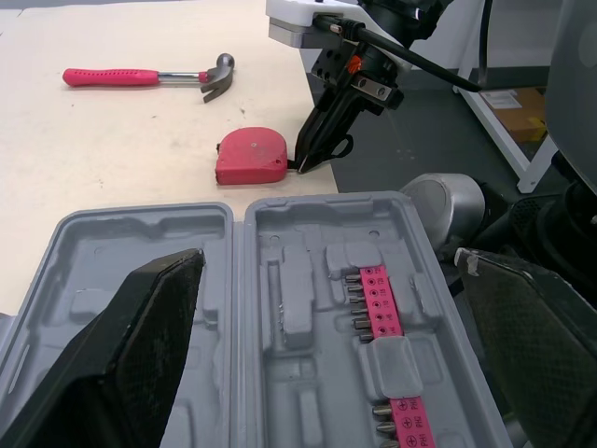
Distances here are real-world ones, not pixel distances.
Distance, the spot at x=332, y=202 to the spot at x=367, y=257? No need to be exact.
5 cm.
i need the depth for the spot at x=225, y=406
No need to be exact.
17 cm.
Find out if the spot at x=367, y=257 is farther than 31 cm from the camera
No.
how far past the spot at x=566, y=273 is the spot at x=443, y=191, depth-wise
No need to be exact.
11 cm.
